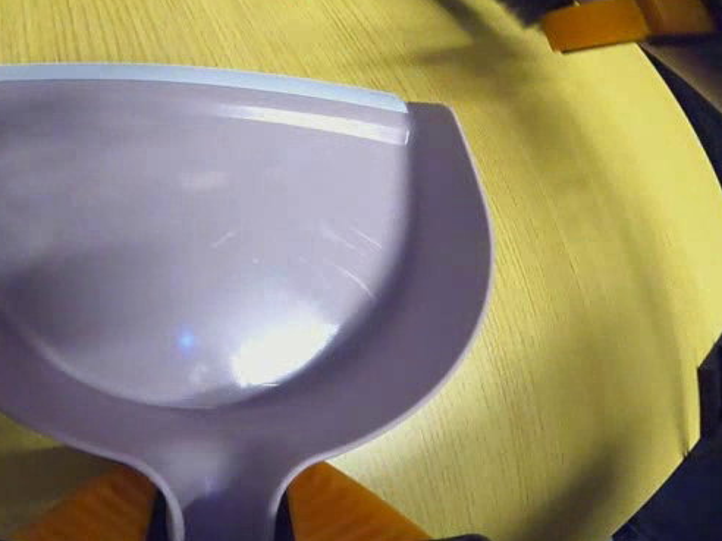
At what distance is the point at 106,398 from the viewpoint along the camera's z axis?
0.424 feet

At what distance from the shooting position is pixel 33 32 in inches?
6.67

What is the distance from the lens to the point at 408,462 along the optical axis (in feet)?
0.66

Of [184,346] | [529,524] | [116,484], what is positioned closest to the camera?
[116,484]

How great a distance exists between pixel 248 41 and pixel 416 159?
0.376ft

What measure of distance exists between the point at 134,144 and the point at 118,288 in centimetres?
6.3

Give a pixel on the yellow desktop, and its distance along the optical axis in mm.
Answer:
[568, 247], 269 mm

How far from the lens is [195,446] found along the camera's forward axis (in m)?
0.12

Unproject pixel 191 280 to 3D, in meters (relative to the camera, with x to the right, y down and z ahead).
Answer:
(-0.058, 0.004, 0.154)

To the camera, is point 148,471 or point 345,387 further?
point 345,387

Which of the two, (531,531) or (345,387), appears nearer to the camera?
(345,387)

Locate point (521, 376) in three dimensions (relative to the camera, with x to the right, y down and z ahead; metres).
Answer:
(0.088, 0.060, 0.235)

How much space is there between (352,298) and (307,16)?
18.9 cm

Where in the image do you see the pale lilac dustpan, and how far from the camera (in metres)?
[190, 233], 0.158 metres

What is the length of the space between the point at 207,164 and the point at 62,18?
0.470ft

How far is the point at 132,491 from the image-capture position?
96mm

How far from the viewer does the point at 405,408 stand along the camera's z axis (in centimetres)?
13.7

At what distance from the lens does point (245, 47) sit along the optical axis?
0.705 feet

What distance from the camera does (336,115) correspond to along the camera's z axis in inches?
7.34
